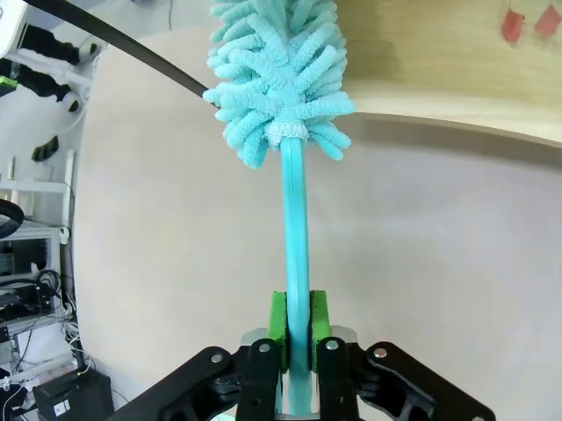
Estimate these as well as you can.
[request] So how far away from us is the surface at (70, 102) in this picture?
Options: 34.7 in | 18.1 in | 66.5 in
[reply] 66.5 in
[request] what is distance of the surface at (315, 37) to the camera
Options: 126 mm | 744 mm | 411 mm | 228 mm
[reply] 126 mm
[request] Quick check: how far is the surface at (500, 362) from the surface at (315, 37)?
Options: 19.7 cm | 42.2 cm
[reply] 42.2 cm
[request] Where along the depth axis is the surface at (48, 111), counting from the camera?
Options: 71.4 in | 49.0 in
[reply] 71.4 in
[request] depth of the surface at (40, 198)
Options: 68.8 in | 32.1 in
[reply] 68.8 in
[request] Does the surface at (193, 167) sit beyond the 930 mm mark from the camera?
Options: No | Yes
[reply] No
